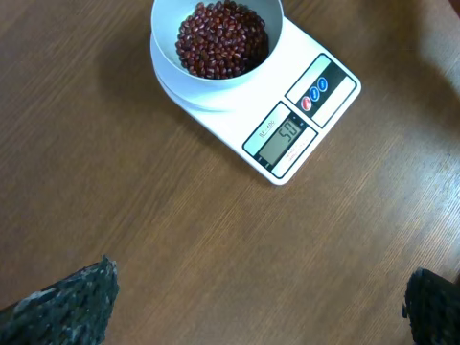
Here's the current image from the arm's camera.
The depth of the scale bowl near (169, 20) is 30.2 centimetres.
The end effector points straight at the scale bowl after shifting 9.6 centimetres left and 7.3 centimetres up.
